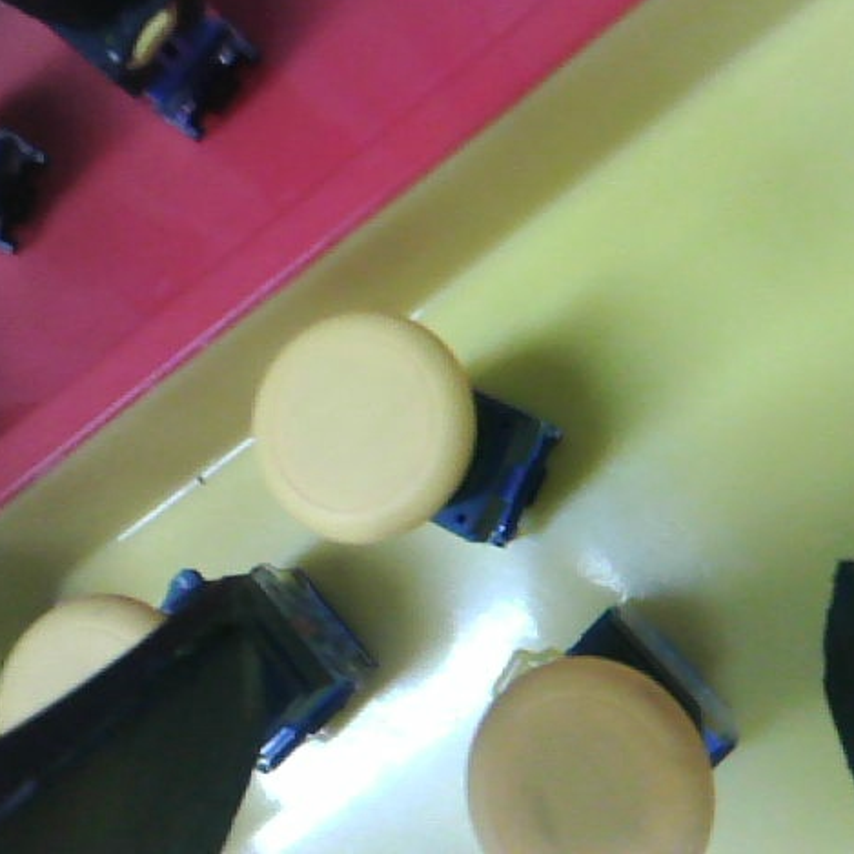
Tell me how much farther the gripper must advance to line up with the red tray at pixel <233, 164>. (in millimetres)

154 mm

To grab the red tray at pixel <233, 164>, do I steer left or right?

left

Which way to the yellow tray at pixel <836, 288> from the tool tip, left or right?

right

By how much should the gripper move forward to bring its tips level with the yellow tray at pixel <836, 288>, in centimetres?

10.3 cm

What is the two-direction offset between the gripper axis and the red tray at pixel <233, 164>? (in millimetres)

84 mm to the left, 45 mm up

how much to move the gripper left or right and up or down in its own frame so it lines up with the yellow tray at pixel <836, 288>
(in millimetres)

67 mm to the right, 22 mm up

